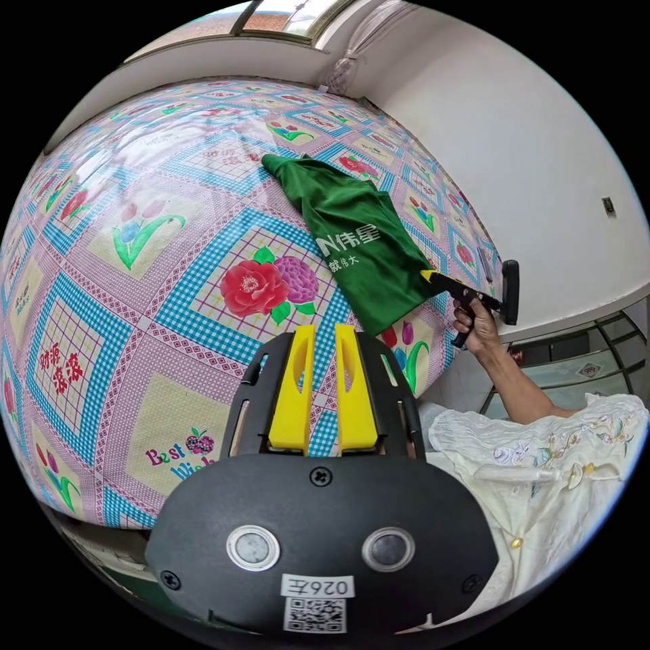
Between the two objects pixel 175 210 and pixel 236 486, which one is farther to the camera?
pixel 175 210

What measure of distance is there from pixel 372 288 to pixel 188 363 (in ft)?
1.098

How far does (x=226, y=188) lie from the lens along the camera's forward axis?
0.287 m

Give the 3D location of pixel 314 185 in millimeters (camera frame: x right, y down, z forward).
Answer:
(-29, -312, 337)

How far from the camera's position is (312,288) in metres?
0.317

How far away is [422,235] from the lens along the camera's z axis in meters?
0.536

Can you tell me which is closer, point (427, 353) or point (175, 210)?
point (175, 210)

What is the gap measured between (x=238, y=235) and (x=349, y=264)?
8.19 inches

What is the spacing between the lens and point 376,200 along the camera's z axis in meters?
0.407

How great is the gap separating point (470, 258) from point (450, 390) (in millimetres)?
1607

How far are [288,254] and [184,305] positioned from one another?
18.7cm

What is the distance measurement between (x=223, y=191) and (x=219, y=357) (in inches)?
12.69

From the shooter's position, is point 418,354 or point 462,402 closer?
point 418,354

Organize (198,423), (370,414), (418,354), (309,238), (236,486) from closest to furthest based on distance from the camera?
(236,486)
(370,414)
(198,423)
(309,238)
(418,354)

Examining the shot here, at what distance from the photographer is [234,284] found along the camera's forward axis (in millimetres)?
261

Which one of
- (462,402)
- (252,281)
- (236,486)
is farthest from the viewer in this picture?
(462,402)

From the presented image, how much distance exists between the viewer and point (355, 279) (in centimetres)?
34.8

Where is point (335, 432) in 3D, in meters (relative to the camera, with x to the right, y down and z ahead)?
(0.012, 0.166, 0.286)

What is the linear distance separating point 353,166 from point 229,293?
585 mm

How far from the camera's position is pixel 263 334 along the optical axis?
266 mm

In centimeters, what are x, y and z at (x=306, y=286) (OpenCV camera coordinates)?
(-3.7, -7.5, 31.3)

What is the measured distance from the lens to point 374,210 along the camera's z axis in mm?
408

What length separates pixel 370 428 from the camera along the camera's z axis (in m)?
0.067
